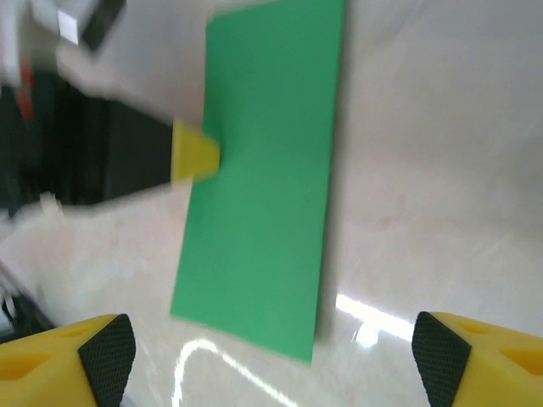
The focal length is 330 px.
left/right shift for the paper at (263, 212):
Left: 0.004 m
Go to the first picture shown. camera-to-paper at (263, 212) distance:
0.195 m
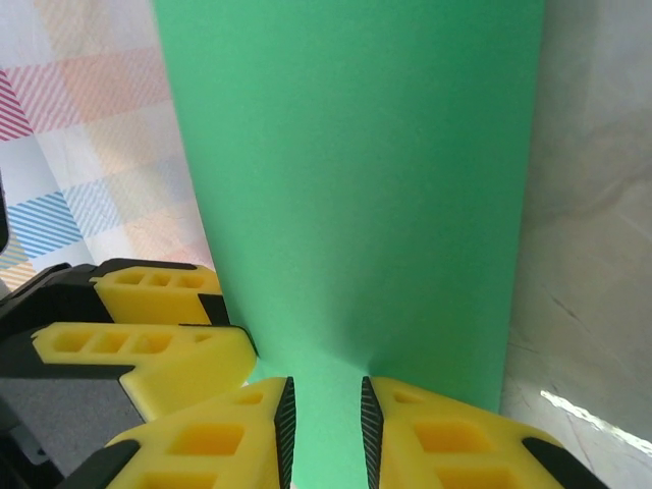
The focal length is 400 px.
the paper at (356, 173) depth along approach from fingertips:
0.012 m
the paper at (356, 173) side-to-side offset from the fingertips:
Right: 0.006 m
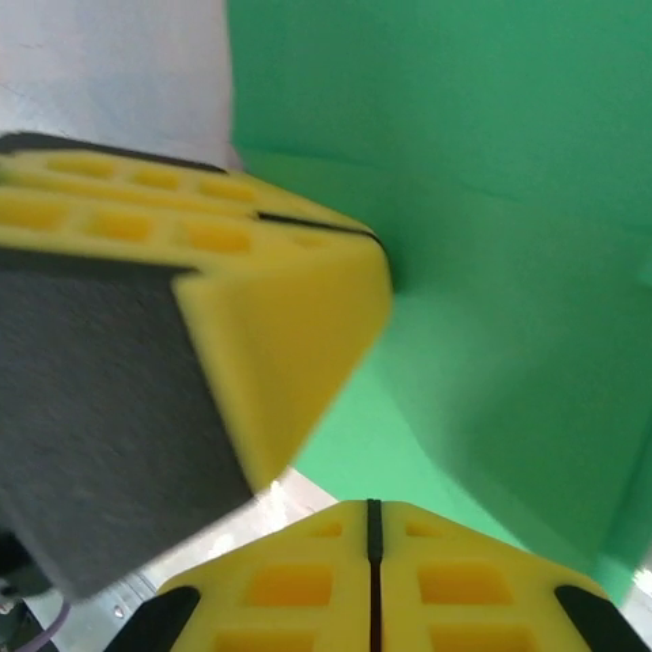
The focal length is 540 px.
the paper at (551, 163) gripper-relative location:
Right: 0.023 m, up: 0.061 m, forward: 0.006 m
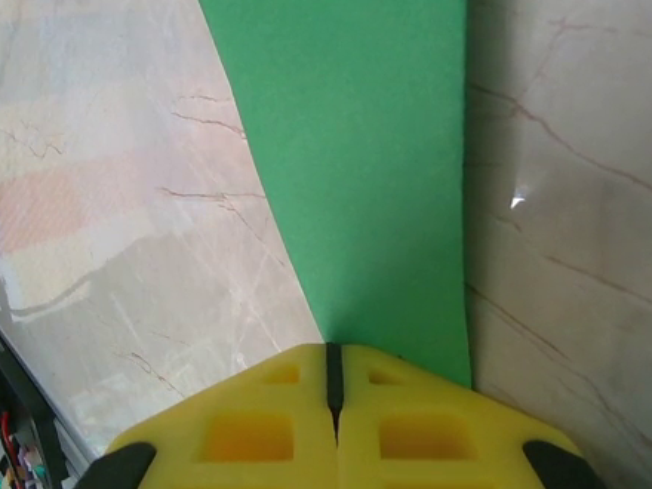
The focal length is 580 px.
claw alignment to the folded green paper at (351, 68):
Right: 0.001 m, up: 0.051 m
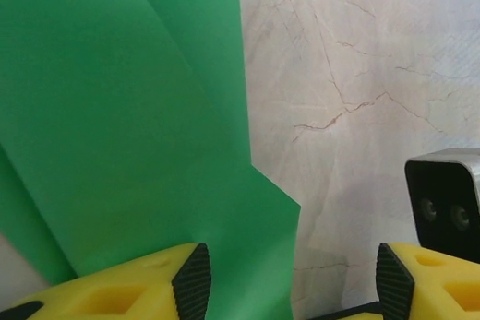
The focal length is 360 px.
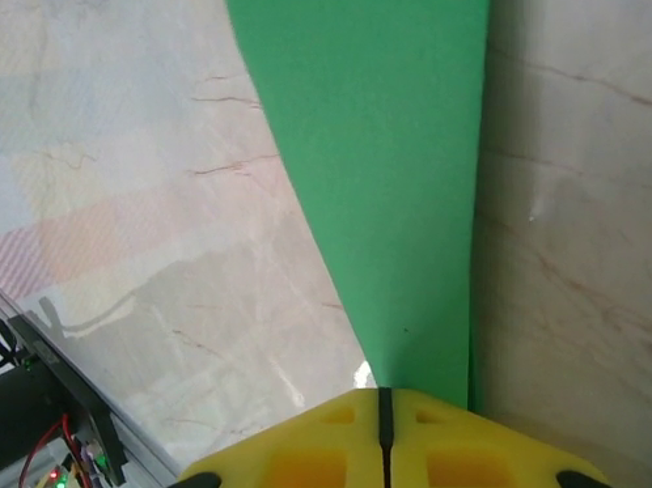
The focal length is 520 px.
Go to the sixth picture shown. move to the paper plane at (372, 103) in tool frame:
Left: 0.002 m, up: 0.055 m, forward: 0.006 m
